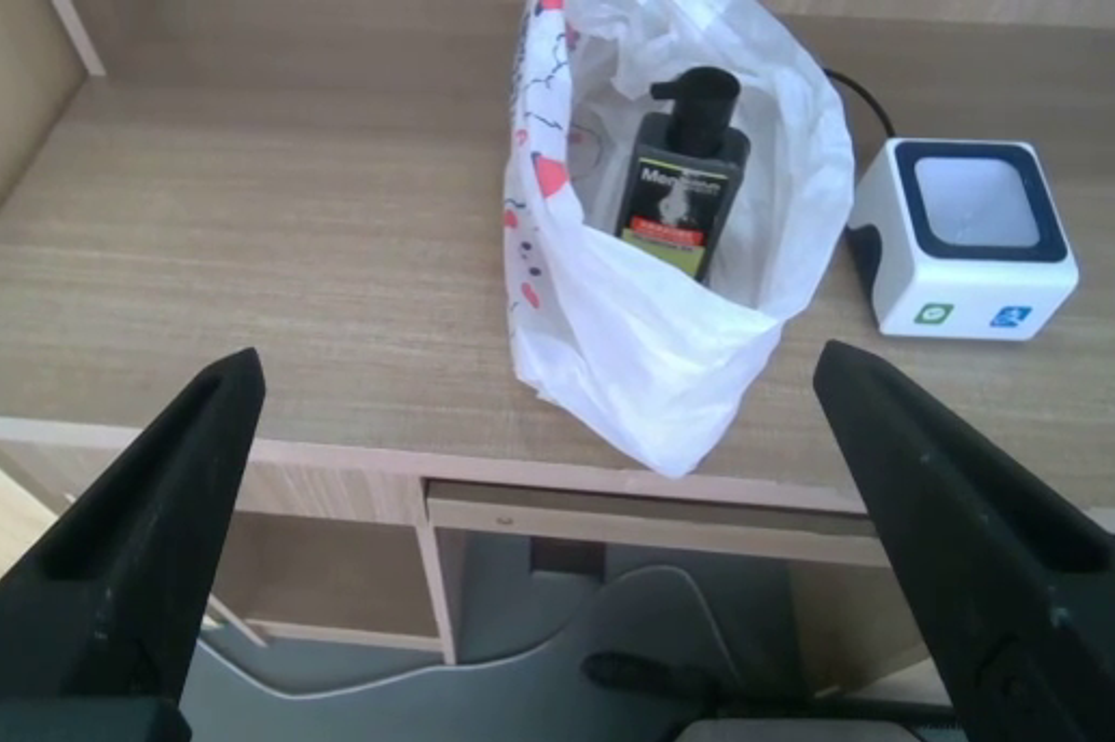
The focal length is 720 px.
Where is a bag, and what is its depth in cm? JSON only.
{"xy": [645, 344], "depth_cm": 31.5}
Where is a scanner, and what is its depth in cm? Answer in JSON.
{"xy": [967, 205], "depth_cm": 41.6}
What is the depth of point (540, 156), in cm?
34.3
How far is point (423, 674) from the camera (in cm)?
99.3
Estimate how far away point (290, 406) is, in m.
0.409
